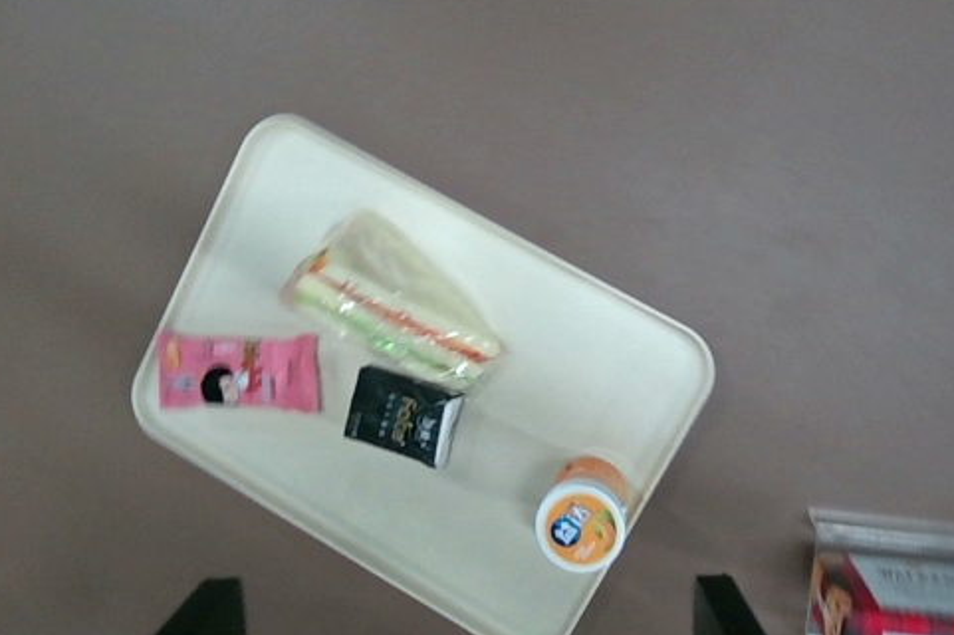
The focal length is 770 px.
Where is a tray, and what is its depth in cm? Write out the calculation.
Location: (597, 378)
Opposite edges: (327, 542), (499, 226)
Size in pixels = √((499 − 327)² + (542 − 226)²) = 360 px
Actual size ≈ 26.9 cm
Depth = focal length × actual size ÷ size in pixels = 770 × 26.9 ÷ 360 = 57.5 cm
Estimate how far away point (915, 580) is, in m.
0.449
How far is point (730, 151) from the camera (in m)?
0.515
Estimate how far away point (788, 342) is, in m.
0.514
